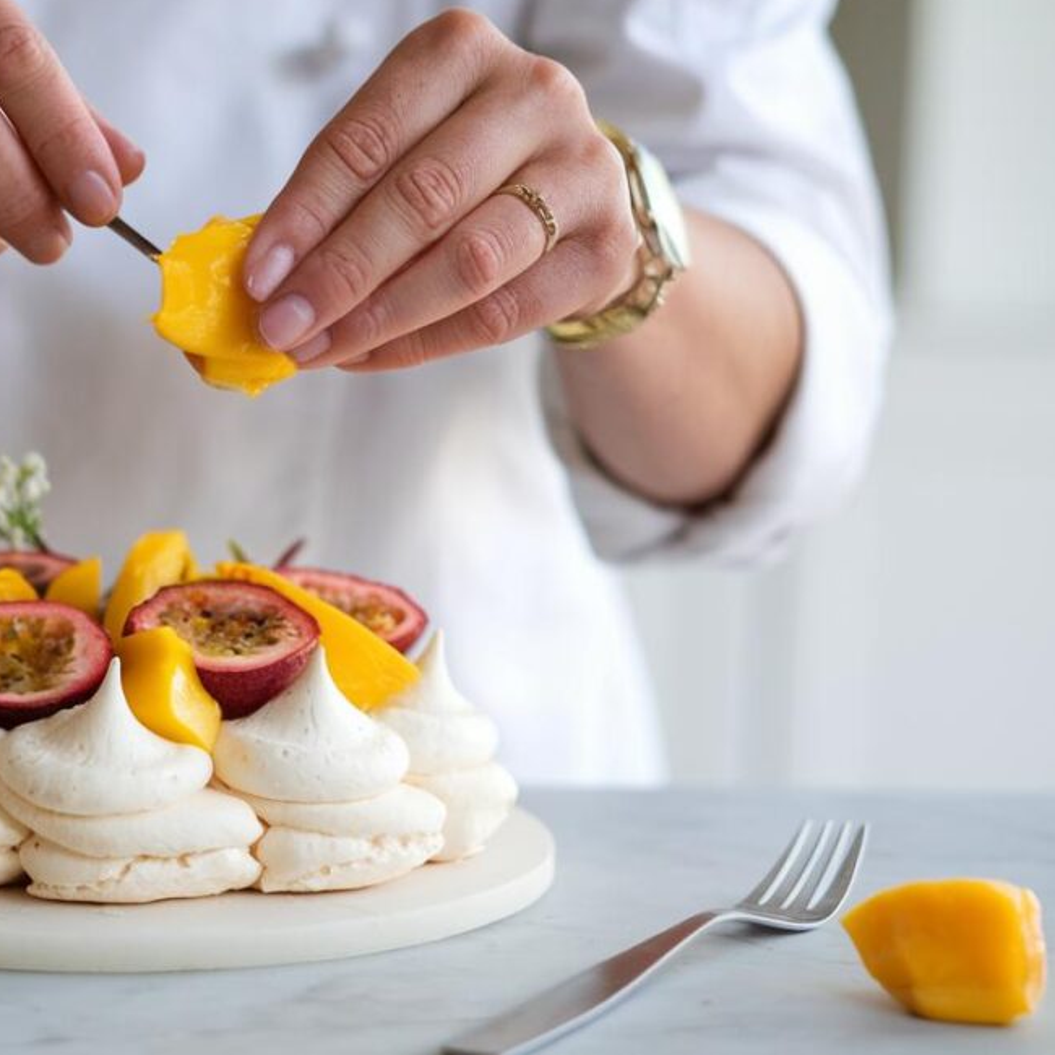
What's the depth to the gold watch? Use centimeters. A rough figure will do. About 99 cm
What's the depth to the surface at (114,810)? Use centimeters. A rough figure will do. About 87 cm
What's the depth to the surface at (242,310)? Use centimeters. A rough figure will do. About 91 cm
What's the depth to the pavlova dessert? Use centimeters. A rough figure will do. About 88 cm
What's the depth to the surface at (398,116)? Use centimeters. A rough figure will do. About 91 cm
